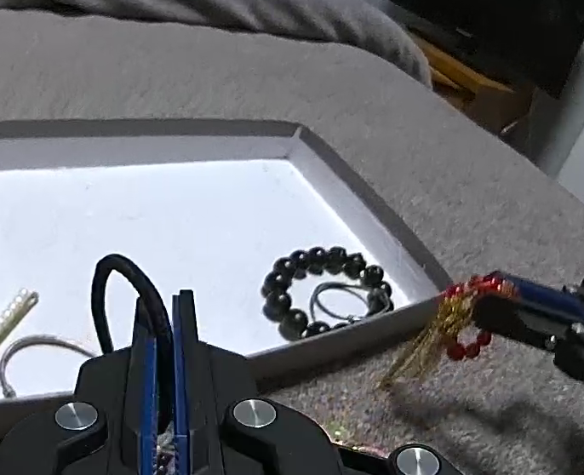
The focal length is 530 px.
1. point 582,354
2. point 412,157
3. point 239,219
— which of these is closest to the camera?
point 582,354

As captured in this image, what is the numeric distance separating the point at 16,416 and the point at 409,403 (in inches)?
7.84

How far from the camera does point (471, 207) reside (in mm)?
507

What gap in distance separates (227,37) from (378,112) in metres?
0.233

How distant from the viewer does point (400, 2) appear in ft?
5.228

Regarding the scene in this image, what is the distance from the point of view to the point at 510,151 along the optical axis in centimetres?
71.0

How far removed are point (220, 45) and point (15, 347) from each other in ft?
1.740

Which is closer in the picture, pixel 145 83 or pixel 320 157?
pixel 320 157

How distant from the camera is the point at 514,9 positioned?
4.251 ft

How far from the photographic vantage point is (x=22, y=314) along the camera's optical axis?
222mm

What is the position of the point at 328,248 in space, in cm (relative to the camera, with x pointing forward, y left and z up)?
(36.4, -2.5, -0.7)

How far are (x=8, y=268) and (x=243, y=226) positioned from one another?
0.515ft

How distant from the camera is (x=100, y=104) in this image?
1.358ft

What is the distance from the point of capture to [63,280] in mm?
251

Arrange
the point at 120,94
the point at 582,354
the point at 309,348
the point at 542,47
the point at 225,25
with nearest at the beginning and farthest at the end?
the point at 582,354 → the point at 309,348 → the point at 120,94 → the point at 225,25 → the point at 542,47

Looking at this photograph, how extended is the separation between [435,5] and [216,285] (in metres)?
1.497

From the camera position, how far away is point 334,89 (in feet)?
2.141

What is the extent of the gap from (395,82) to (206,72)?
14.11 inches

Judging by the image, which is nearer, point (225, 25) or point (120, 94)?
point (120, 94)

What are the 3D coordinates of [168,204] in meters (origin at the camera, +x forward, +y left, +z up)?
(0.332, 0.079, 0.021)

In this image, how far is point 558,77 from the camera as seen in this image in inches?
49.21

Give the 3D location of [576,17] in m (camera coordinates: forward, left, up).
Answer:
(1.163, -0.795, 0.538)

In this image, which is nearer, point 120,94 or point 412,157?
point 120,94
